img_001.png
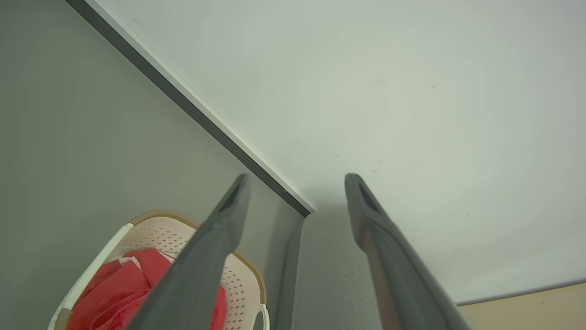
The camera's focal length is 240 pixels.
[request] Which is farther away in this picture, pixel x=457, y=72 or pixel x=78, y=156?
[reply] pixel x=457, y=72
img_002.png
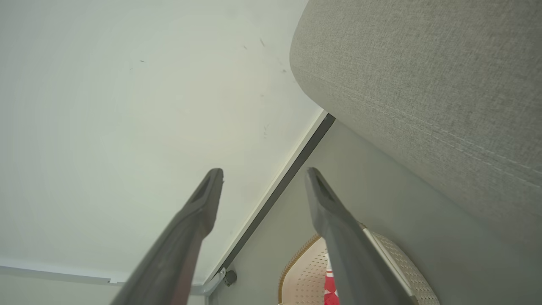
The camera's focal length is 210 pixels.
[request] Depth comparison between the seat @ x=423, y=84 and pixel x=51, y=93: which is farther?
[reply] pixel x=51, y=93
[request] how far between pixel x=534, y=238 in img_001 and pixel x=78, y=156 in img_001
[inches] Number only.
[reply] 60.2
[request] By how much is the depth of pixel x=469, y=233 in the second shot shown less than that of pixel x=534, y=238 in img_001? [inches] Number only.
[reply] 21.9
